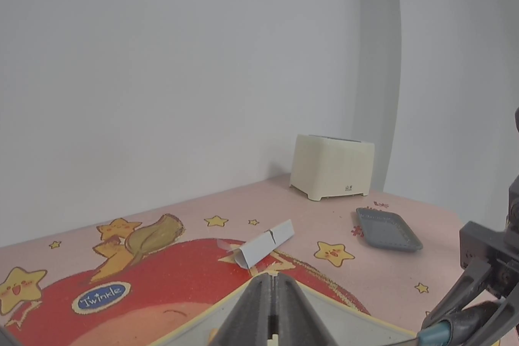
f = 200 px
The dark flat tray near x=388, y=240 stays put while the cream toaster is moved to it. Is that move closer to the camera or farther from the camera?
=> closer
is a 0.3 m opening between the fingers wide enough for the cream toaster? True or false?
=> true
